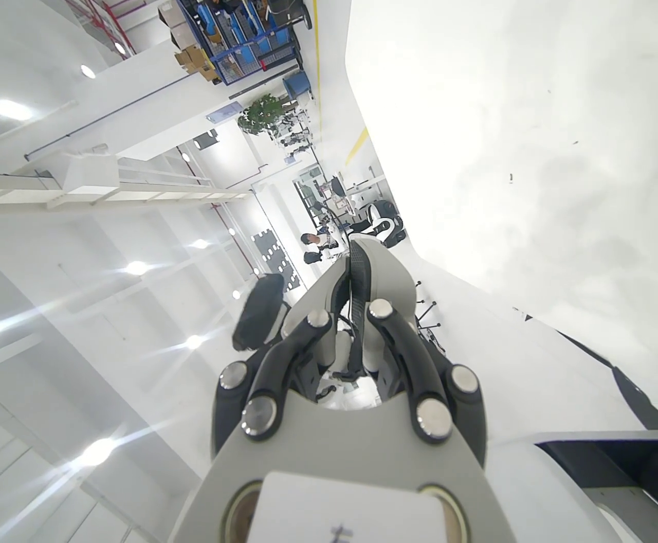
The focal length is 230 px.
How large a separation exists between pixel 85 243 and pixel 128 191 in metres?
1.20

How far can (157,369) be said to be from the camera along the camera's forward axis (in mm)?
4168

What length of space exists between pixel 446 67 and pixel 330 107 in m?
4.20

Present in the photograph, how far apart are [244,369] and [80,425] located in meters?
5.49

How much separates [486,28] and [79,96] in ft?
20.26

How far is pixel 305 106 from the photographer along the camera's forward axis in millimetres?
4929

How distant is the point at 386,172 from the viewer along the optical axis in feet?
2.15

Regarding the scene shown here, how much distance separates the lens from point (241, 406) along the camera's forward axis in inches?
2.56

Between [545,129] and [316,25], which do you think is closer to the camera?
[545,129]

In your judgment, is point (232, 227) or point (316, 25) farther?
point (232, 227)

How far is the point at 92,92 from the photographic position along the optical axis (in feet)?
12.20

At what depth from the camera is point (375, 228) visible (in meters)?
2.88

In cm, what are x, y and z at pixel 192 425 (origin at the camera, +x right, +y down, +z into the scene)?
(-293.7, 320.7, 429.0)

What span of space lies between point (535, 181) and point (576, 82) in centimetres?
8.8

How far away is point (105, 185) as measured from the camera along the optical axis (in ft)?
12.90

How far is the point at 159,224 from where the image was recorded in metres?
5.36

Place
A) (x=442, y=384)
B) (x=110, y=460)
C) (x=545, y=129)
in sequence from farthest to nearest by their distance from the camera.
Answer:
(x=110, y=460) > (x=545, y=129) > (x=442, y=384)

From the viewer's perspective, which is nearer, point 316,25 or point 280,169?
point 316,25

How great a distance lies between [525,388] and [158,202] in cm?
748.5

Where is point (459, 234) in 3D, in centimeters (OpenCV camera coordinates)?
(20.7, -3.7, 42.8)

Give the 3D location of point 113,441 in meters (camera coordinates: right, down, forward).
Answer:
(-3.649, 2.908, 3.525)

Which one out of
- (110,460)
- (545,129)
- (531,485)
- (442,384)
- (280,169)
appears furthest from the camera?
(280,169)

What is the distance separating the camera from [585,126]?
0.17 meters
